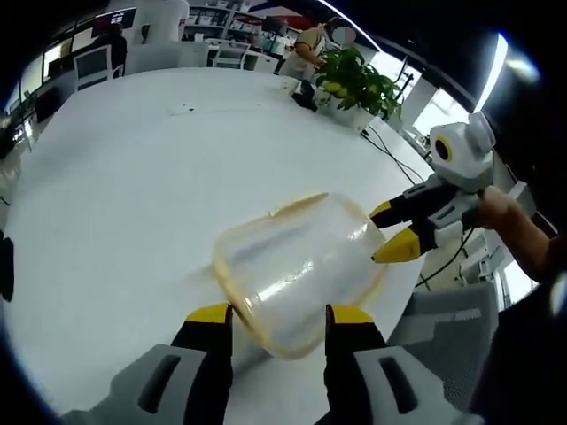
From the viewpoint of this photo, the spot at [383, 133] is 0.971 metres away.
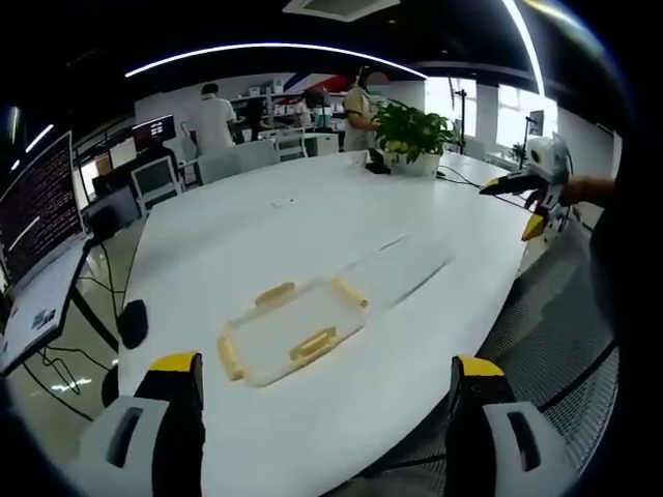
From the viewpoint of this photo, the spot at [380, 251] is 0.399 metres away.
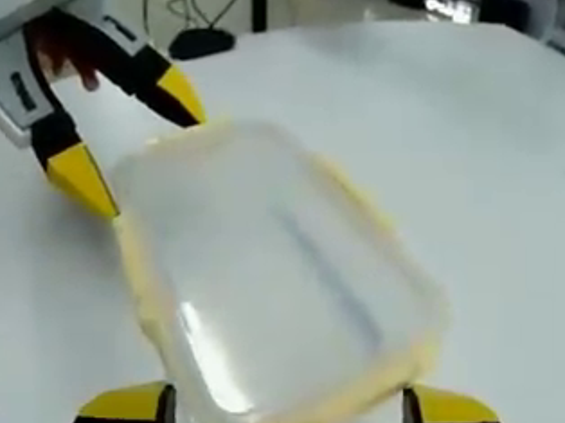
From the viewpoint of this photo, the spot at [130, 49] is 0.202 metres away.
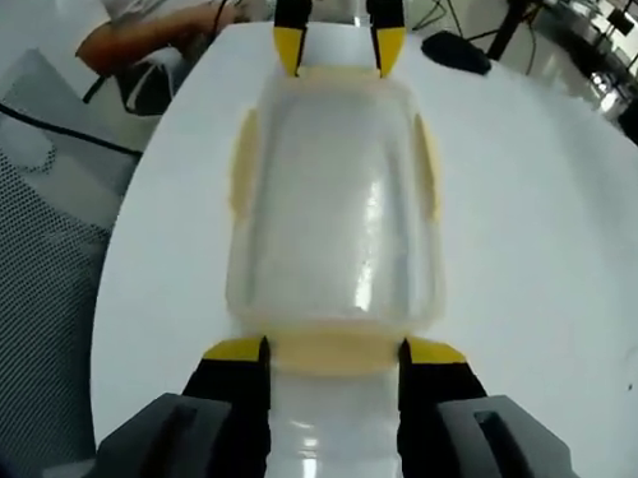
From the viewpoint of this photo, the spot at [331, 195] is 0.184 metres away.
